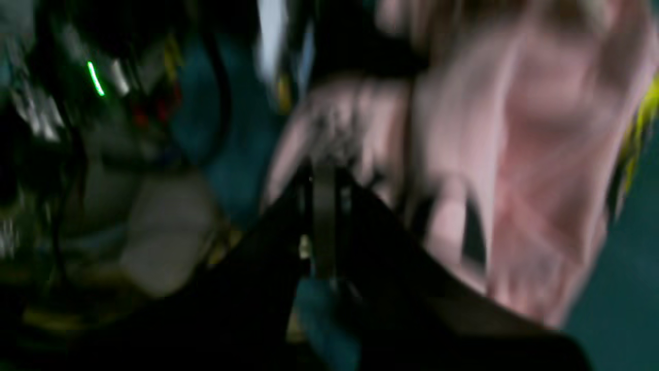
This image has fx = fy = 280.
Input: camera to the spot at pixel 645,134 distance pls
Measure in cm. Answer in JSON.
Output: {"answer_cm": 13.9}
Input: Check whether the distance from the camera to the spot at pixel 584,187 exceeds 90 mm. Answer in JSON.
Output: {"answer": true}
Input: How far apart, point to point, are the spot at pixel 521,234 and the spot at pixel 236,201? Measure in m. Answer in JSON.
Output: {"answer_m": 0.248}
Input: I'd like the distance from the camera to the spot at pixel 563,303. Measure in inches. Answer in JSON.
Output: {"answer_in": 5.3}
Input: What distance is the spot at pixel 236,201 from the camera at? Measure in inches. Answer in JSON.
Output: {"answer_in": 11.7}
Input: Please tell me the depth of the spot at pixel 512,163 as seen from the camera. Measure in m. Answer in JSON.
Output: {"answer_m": 0.159}
